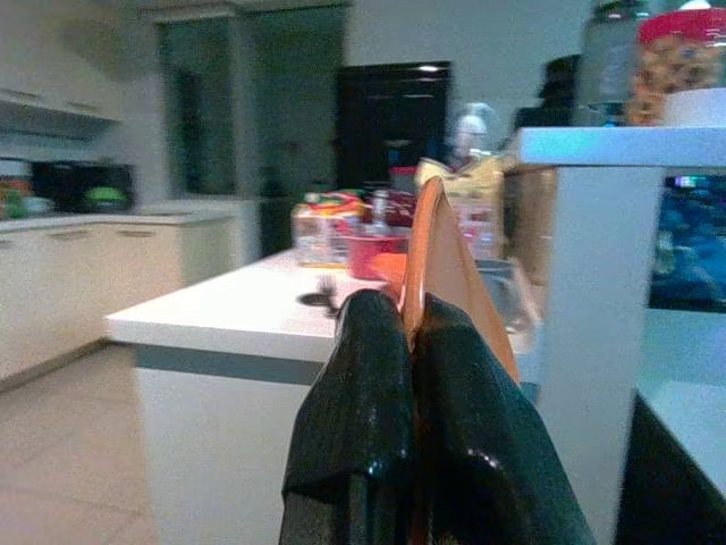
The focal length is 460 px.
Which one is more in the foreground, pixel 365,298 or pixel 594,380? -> pixel 365,298
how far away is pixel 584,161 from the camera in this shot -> 44.9 centimeters
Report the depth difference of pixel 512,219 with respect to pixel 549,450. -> 77.9 centimeters
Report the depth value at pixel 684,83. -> 56.5 centimeters
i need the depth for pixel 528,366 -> 50.0 centimeters
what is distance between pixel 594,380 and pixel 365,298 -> 47.6 centimeters
